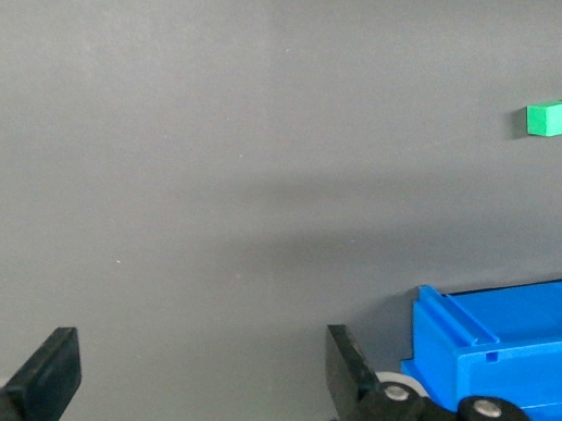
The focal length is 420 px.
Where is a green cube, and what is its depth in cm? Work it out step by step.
Location: (551, 119)
Endpoints: (551, 102), (551, 135)
Size in the image = 135 - 102 = 33 px
True size ≈ 3.8 cm
Depth = focal length × true size / size in the image = 420 × 3.8 / 33 = 48.4 cm
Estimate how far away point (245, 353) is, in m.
0.598
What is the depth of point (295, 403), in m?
0.621
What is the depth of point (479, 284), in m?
0.580
